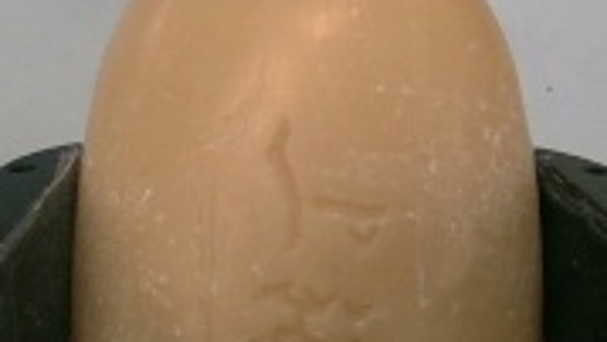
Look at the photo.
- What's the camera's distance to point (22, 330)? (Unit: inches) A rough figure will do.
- about 3 in
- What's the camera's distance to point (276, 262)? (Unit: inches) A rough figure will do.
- about 3 in
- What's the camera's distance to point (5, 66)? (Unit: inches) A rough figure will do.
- about 7 in
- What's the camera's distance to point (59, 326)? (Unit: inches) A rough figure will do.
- about 3 in
